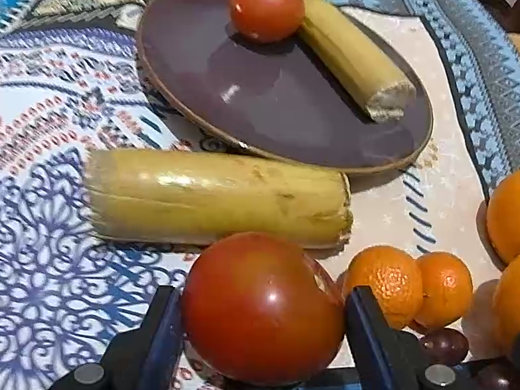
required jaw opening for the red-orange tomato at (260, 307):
46 millimetres.
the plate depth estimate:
232 millimetres.
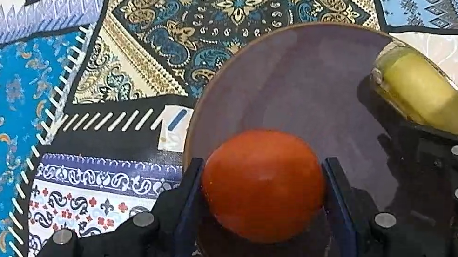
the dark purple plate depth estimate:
168 millimetres.
